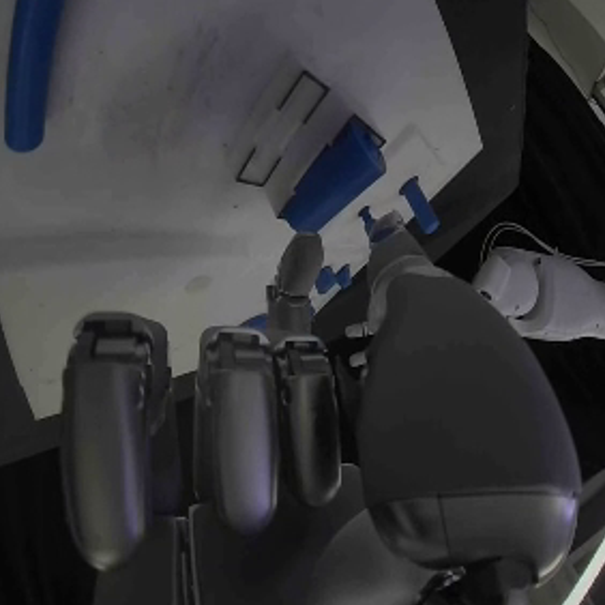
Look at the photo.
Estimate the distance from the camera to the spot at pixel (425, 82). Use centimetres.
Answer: 15.9 cm
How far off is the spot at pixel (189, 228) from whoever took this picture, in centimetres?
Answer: 16.2 cm
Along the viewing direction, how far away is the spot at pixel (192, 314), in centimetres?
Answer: 22.0 cm
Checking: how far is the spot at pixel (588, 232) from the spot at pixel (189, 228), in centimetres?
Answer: 155.6 cm
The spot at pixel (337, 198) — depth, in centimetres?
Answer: 15.3 cm
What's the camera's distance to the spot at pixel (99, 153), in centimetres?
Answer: 9.6 cm
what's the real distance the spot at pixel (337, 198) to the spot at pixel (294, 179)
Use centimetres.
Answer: 2.6 cm
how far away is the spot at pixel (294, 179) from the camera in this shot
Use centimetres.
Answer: 15.6 cm
